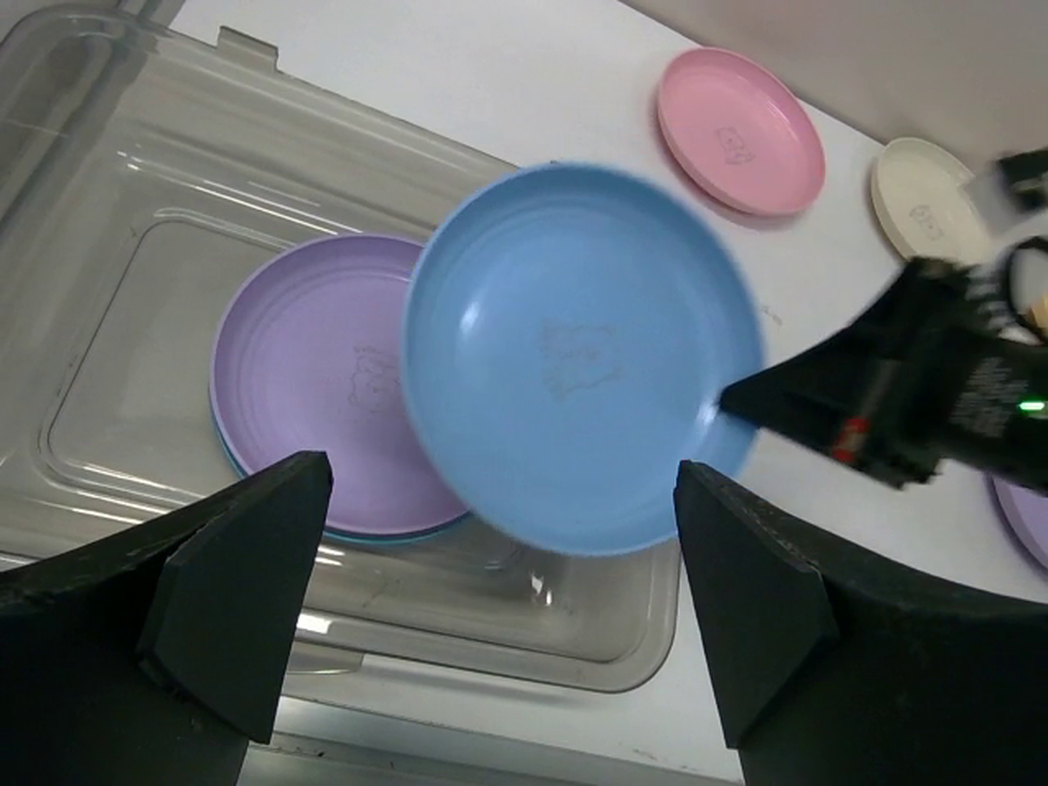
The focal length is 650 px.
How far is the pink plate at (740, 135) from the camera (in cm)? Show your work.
Real size ~ 20.0 cm
Opposite edges: (670, 64), (809, 203)
Size in pixels = sqrt((809 - 670)**2 + (203 - 64)**2) = 197 px
Distance from the camera = focal length * real size / size in pixels = 650 * 20.0 / 197 = 66.0 cm
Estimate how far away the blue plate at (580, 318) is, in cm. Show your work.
Real size ~ 19.4 cm
Opposite edges: (559, 551), (602, 167)
Size in pixels = sqrt((602 - 559)**2 + (551 - 167)**2) = 386 px
Distance from the camera = focal length * real size / size in pixels = 650 * 19.4 / 386 = 32.7 cm
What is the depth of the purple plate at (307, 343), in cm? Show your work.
Real size ~ 18.1 cm
Opposite edges: (302, 245), (351, 536)
Size in pixels = sqrt((351 - 302)**2 + (536 - 245)**2) = 295 px
Distance from the camera = focal length * real size / size in pixels = 650 * 18.1 / 295 = 39.9 cm
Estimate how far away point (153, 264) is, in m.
0.403
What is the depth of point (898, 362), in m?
0.275
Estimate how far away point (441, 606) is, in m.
0.401
